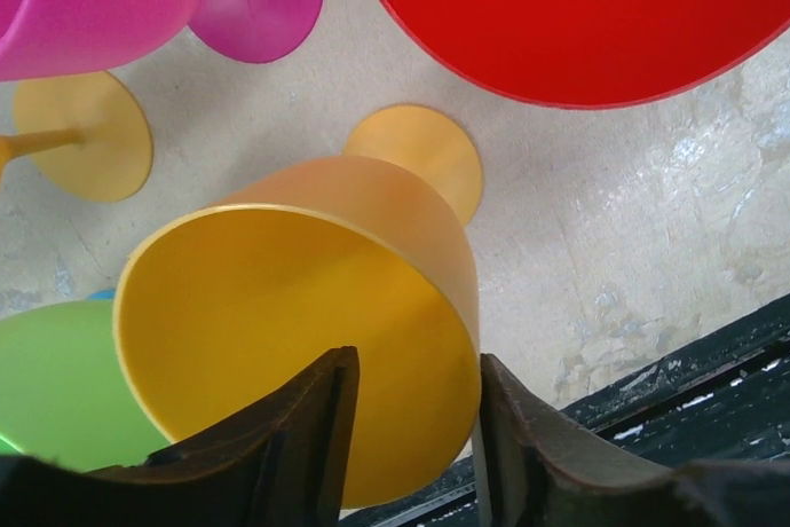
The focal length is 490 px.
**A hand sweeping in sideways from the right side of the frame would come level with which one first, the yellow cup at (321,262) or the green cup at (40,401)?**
The yellow cup

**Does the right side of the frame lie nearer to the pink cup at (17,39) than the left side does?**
No

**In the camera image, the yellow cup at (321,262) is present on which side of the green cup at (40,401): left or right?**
Right

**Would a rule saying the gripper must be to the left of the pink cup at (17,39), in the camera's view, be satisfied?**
No

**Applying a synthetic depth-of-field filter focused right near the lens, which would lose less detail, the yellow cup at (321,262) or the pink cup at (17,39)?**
The pink cup

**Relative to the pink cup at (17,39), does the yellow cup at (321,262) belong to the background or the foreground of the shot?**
The background

